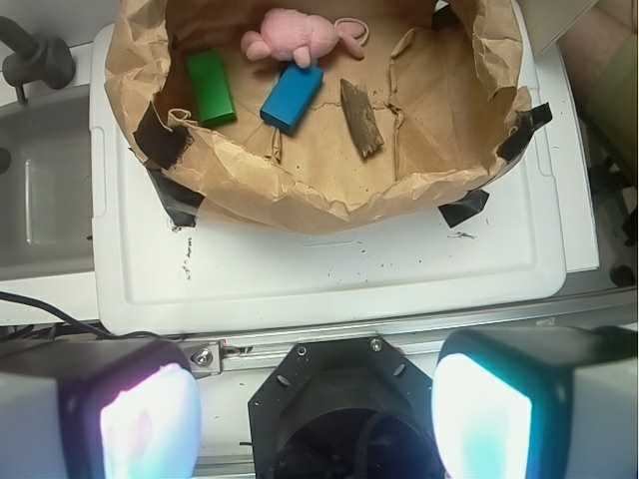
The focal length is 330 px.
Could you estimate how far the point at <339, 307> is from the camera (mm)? Approximately 277 mm.
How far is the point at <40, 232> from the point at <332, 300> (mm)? Approximately 308 mm.
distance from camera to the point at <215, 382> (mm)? Approximately 291 mm.
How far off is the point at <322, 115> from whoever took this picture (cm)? Approximately 29.1 cm.
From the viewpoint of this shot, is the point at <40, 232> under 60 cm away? Yes.
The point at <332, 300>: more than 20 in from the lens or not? No.
